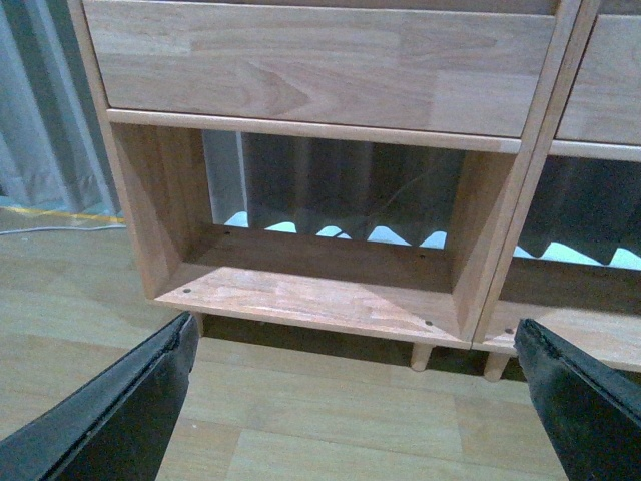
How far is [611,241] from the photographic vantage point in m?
0.867

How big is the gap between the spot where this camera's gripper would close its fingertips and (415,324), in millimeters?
636

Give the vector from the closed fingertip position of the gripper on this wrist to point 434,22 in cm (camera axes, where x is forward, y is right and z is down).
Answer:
(32.7, 11.4, -26.3)

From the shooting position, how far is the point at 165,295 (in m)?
0.760

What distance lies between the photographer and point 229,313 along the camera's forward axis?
2.397 ft

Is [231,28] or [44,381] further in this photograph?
[44,381]

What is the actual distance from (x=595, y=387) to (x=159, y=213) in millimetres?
733

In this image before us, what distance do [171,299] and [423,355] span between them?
19.37 inches

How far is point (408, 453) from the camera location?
651 mm

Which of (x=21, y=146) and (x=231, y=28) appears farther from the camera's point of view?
(x=21, y=146)

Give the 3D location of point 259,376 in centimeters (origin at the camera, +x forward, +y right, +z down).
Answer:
(79.4, -12.0, 25.9)

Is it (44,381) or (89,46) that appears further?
(44,381)

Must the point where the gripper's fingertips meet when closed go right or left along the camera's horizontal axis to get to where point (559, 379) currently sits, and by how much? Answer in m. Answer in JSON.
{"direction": "right", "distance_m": 0.042}

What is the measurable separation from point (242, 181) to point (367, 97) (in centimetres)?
55.0

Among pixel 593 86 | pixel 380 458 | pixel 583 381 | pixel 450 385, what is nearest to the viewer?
pixel 583 381

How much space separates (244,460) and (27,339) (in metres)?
0.573

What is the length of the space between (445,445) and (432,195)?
504mm

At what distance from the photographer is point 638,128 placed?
45.6cm

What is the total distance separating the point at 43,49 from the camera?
97.4 centimetres

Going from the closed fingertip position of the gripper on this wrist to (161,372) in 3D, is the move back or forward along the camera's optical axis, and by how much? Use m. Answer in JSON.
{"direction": "back", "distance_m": 0.020}

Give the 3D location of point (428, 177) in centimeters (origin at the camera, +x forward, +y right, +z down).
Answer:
(87.7, 23.7, -15.0)

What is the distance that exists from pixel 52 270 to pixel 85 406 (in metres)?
1.214

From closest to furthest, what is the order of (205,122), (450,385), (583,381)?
1. (583,381)
2. (205,122)
3. (450,385)

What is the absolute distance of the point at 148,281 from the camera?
72.8 cm

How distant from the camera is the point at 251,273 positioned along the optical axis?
82.4 centimetres

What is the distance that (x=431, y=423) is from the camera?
0.704m

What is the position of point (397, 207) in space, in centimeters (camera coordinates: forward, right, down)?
(93.1, 17.9, -8.9)
